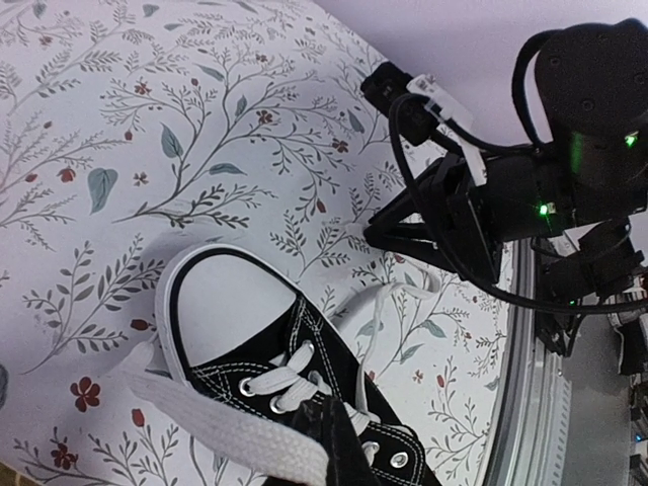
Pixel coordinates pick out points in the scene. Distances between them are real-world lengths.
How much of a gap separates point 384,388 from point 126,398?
16.3cm

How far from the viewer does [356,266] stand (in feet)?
0.841

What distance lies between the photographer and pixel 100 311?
6.06 inches

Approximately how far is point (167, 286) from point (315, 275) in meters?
0.110

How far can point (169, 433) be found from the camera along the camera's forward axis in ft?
0.473

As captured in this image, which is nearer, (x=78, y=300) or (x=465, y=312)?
(x=78, y=300)

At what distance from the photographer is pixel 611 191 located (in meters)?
0.126

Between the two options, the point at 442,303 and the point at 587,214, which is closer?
the point at 587,214

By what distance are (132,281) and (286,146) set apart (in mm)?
164

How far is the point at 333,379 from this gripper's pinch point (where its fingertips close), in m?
0.082

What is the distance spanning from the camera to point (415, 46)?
1.547 feet

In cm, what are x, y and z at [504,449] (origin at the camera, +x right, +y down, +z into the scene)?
(17.1, 19.6, 24.8)

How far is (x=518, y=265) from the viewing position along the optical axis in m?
0.396

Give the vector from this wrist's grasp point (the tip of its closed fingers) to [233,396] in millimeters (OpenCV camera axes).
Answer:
(-39, 18, 45)

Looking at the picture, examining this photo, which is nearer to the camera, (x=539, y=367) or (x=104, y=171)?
(x=104, y=171)

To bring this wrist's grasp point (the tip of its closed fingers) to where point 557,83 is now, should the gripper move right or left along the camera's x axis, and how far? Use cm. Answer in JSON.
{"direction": "right", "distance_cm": 9.6}

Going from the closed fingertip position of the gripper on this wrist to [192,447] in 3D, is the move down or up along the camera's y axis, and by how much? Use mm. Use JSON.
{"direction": "down", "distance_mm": 55}

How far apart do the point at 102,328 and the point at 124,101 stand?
0.165 m

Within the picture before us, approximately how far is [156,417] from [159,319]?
53mm

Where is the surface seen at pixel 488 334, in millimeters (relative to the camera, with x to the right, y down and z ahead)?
(165, 95, 303)

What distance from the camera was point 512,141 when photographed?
510 mm

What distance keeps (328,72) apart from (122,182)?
27.1 cm

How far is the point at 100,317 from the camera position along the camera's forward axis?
152 mm

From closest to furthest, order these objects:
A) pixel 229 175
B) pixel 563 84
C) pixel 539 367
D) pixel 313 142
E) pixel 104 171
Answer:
pixel 563 84
pixel 104 171
pixel 229 175
pixel 313 142
pixel 539 367

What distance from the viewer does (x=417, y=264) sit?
288 mm

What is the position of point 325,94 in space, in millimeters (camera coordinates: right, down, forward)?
(5, -150, 341)

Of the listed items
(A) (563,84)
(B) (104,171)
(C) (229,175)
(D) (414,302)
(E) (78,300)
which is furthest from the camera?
(D) (414,302)
